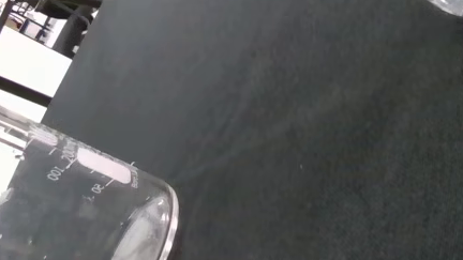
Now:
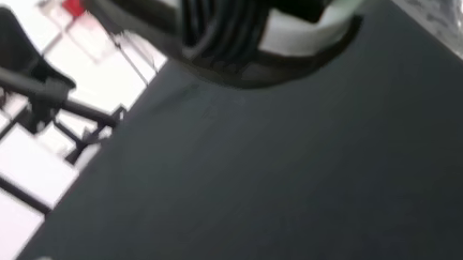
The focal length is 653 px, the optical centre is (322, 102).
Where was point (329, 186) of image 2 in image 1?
out of view
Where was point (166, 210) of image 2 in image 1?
[136, 47]
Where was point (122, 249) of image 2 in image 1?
[102, 95]
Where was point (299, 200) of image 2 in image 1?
out of view
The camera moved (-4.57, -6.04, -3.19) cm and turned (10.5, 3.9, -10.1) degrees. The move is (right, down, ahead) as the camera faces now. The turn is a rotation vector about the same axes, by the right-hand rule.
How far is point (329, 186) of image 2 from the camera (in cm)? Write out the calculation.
In image 1: out of view, so can't triangulate
Depth by eye: about 35.4 cm
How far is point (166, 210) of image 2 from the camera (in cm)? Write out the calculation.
In image 1: (136, 47)
Lens distortion: small
Without the rotation = (136, 47) rotated by (-10.5, -3.9, 10.1) degrees = (90, 130)
Shift in y = 130 - 210 = -80 px
Pixels from centre = 130 - 102 = 28 px
Depth = (focal length * move down - pixels from centre * move ahead) / shift = (653 * (-6.04) - 28 * (-3.19)) / (-80) = (-3944.12 - (-89.32)) / (-80) = -3854.8 / (-80) = 48.2 cm
